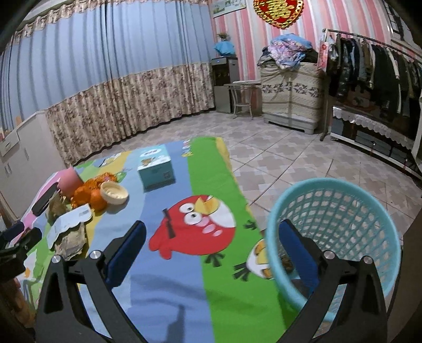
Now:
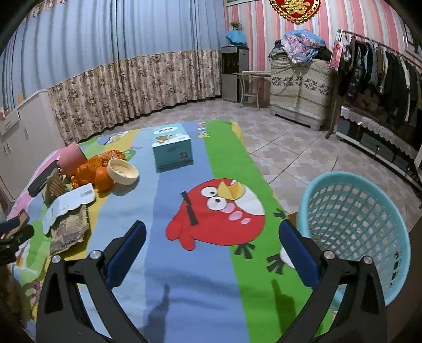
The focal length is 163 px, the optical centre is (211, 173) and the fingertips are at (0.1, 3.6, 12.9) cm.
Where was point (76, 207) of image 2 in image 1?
[75, 225]
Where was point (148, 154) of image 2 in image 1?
[136, 176]
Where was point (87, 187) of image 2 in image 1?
[85, 207]
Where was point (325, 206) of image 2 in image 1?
[308, 213]
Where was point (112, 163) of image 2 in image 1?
[104, 185]
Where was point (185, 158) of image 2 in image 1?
[168, 178]
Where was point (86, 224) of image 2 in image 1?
[84, 239]
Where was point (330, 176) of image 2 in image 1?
[307, 183]
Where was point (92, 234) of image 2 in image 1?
[89, 247]
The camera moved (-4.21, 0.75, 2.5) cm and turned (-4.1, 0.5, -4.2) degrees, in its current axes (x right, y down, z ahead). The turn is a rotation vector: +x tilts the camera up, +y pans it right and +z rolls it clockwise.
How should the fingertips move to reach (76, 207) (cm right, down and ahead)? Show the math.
In image 1: (75, 225)
Lens distortion: too large to triangulate
Estimated depth: about 19.0 cm
Right of the camera: about -21.8 cm
Down from the camera: about 5.5 cm
Offset = (right, down, depth) - fingertips = (-21.8, 5.5, 19.0) - (0.1, 3.6, 12.9) = (-21.9, 1.9, 6.1) cm
Between the fingers? no
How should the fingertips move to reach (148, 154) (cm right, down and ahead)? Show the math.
In image 1: (136, 176)
Lens distortion: too large to triangulate
Estimated depth: about 33.6 cm
Right of the camera: about -13.9 cm
Down from the camera: about -4.0 cm
Offset = (right, down, depth) - fingertips = (-13.9, -4.0, 33.6) - (0.1, 3.6, 12.9) = (-14.0, -7.6, 20.7) cm
Between the fingers? no
